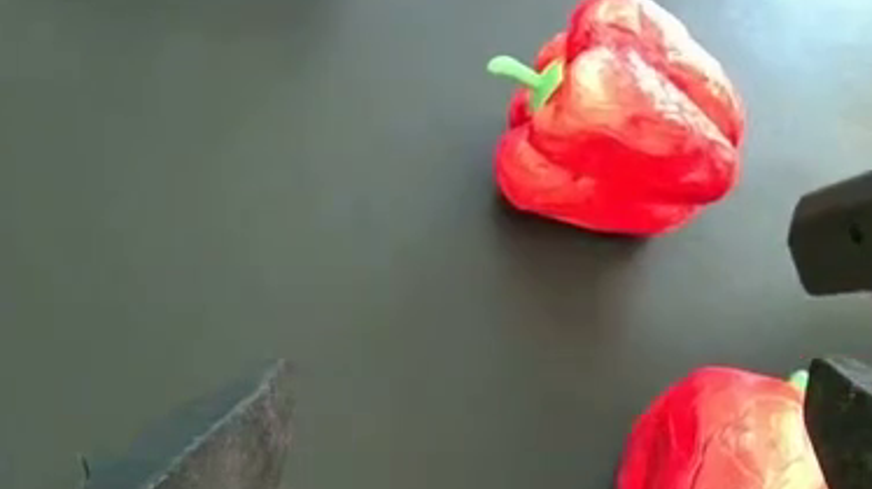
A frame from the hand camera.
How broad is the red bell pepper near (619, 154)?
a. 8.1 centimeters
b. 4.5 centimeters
a. 8.1 centimeters
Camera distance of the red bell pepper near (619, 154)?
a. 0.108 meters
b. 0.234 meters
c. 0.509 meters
b. 0.234 meters
